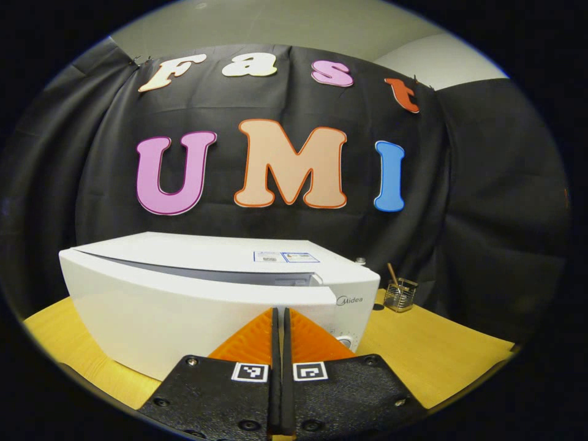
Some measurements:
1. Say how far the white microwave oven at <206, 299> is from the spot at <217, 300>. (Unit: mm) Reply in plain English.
roughly 8 mm
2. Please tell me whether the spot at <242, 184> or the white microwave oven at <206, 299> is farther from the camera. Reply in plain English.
I think the spot at <242, 184>.
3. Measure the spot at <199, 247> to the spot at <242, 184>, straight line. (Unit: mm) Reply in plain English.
Close to 304 mm.
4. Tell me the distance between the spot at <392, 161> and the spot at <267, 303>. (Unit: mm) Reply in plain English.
roughly 714 mm
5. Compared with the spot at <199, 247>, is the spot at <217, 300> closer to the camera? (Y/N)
Y
